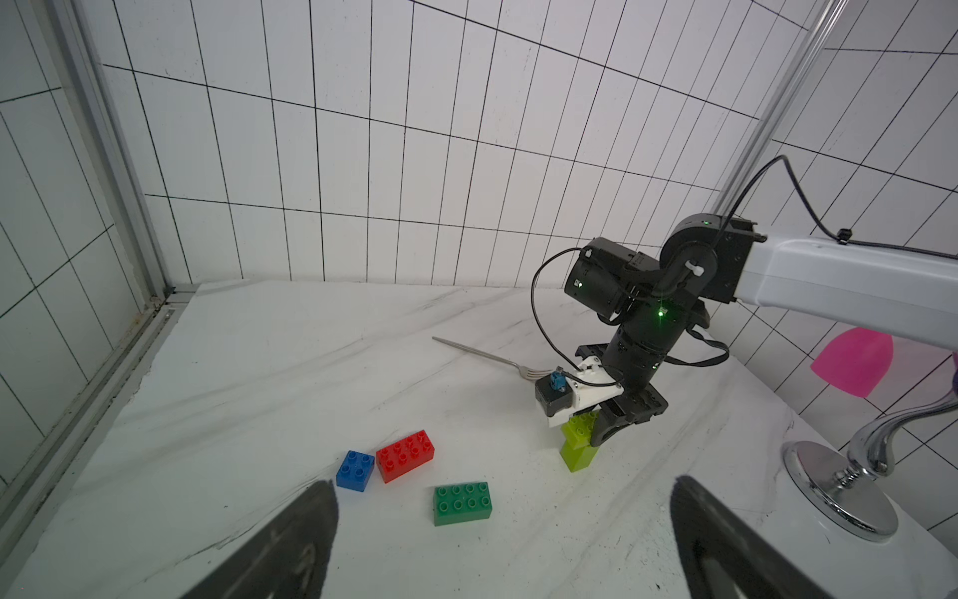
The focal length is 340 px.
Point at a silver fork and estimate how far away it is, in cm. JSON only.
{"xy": [524, 373], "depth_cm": 56.9}
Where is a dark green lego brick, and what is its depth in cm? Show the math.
Pixel: (460, 502)
Opposite edges: (433, 506), (490, 498)
Size in the image = √((490 - 433)² + (506 - 498)²) = 58 px
Physical size ≈ 6.3 cm
Distance from the camera = focal length × physical size / size in the image = 340 × 6.3 / 58 = 36.9 cm
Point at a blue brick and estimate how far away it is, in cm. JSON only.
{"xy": [357, 466], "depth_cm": 37.7}
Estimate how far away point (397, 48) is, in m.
0.51
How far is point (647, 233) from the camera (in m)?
0.89
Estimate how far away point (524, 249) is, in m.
0.79
